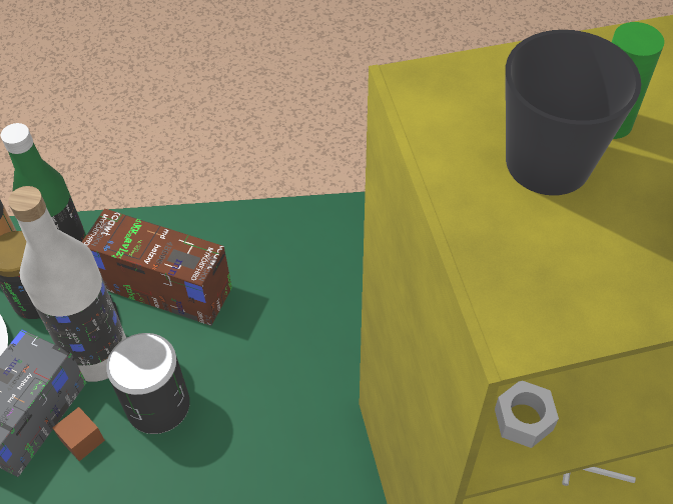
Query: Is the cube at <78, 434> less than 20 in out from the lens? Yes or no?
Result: No.
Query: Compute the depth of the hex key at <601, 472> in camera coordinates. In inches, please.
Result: 31.6
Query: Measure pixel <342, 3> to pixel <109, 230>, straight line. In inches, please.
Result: 60.7
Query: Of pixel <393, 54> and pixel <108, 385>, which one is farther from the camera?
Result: pixel <393, 54>
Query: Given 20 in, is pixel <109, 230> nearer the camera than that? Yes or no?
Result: No.
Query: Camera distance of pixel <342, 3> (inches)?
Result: 96.4
